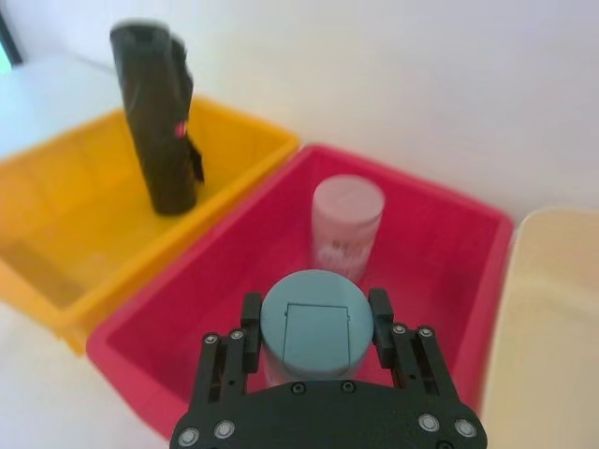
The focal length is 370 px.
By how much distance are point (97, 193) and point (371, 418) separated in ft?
1.159

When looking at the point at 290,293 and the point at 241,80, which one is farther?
the point at 241,80

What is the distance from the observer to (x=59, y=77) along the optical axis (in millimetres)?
548

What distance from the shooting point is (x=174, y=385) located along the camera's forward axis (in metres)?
0.238

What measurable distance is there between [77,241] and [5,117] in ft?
0.892

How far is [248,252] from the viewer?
0.951 feet

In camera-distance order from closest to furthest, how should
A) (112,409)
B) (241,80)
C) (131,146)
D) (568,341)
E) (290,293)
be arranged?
(290,293) → (112,409) → (568,341) → (131,146) → (241,80)

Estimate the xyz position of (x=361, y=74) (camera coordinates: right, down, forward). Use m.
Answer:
(0.063, -0.152, 0.371)

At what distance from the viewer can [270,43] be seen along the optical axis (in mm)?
401

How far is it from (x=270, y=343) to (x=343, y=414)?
5.1 cm

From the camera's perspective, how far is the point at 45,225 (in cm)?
33.2

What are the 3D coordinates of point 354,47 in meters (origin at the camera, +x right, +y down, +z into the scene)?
(0.053, -0.174, 0.359)

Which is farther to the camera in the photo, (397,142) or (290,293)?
(397,142)

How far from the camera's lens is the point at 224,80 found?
0.465 meters

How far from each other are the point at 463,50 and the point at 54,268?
15.39 inches

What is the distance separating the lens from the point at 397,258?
1.070 feet

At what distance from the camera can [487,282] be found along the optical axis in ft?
0.735

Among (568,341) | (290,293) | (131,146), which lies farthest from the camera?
(131,146)

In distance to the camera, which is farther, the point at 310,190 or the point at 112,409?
the point at 310,190

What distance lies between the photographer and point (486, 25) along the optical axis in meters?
0.296

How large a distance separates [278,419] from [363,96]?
0.347 m

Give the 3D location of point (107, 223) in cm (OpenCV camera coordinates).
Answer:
(-18.0, -0.1, 34.1)

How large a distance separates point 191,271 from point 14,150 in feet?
1.093
